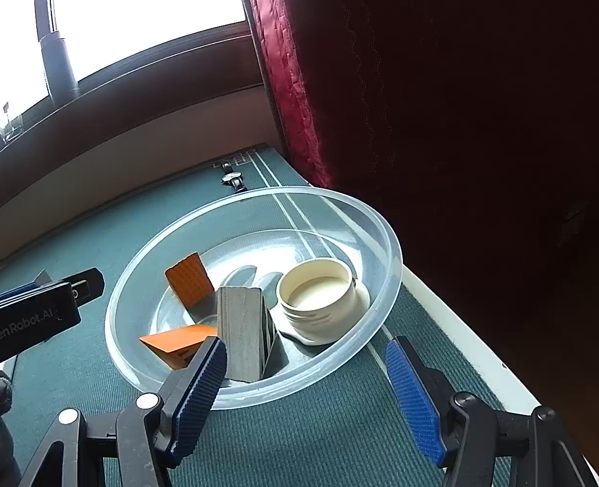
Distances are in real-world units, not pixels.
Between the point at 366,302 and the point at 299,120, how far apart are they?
0.292 metres

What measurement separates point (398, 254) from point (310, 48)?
26.8cm

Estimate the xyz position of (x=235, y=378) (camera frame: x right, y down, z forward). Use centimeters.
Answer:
(-4.0, 8.3, 16.7)

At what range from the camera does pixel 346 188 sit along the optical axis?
15.24 inches

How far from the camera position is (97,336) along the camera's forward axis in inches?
8.62

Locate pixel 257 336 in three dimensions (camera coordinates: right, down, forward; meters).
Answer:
(-0.025, 0.054, 0.167)

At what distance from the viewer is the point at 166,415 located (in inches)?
2.62

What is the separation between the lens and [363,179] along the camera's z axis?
38.4 cm

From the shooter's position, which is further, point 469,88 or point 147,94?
point 147,94

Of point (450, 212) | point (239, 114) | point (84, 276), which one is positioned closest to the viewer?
point (84, 276)

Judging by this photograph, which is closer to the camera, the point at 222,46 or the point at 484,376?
the point at 484,376

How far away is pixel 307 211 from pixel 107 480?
0.288 metres

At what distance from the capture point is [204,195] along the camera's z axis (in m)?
0.421

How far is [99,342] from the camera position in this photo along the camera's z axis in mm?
211

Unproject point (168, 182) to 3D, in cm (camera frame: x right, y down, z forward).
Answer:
(-24.5, -11.7, 51.4)

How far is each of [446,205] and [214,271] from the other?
370 mm

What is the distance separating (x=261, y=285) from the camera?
0.739 ft

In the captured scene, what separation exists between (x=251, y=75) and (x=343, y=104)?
0.288 metres

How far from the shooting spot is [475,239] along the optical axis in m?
0.501

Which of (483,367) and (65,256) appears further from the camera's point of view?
(65,256)

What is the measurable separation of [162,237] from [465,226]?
474mm

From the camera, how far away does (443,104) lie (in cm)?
35.3

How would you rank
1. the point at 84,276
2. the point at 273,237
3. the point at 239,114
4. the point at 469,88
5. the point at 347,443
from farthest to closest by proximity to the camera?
1. the point at 239,114
2. the point at 469,88
3. the point at 273,237
4. the point at 84,276
5. the point at 347,443
